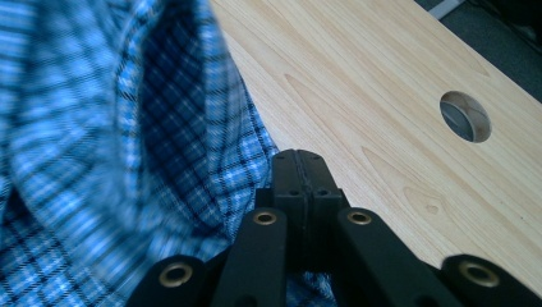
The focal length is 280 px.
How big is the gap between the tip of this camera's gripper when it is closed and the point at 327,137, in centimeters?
8.5

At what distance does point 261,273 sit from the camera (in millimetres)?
54

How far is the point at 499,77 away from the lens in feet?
0.88

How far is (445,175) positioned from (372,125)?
65mm

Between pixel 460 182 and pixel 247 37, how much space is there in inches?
7.55

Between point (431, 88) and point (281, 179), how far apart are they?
8.13 inches

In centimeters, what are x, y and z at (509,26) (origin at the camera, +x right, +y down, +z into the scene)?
(137.3, -73.1, 158.8)

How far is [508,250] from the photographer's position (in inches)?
7.59

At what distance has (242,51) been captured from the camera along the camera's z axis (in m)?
0.20

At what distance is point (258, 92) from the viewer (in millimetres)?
189

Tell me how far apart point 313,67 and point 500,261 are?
187 mm

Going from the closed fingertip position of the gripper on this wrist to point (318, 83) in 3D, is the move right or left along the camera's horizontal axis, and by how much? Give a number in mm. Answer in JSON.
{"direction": "right", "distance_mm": 27}

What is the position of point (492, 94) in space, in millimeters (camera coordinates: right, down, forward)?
(206, -55, 255)

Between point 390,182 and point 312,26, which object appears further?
point 312,26

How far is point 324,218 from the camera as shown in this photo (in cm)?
8.1

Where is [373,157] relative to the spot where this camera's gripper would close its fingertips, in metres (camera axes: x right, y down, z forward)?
(0.063, -0.003, 0.081)

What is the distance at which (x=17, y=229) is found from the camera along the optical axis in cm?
10.2

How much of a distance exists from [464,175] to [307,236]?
0.19 meters

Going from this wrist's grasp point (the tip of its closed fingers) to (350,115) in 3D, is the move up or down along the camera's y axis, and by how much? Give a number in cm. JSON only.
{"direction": "up", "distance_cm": 3.4}

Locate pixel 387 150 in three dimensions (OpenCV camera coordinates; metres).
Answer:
(0.084, -0.002, 0.199)

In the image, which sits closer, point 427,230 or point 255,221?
point 255,221

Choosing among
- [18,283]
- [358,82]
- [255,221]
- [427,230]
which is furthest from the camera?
[358,82]

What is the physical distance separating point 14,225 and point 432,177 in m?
0.23

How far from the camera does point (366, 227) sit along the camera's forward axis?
0.222 ft

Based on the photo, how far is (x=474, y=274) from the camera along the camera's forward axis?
5.5cm

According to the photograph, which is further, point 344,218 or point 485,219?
point 485,219

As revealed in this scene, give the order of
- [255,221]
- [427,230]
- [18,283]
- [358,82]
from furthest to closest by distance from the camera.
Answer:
1. [358,82]
2. [427,230]
3. [18,283]
4. [255,221]
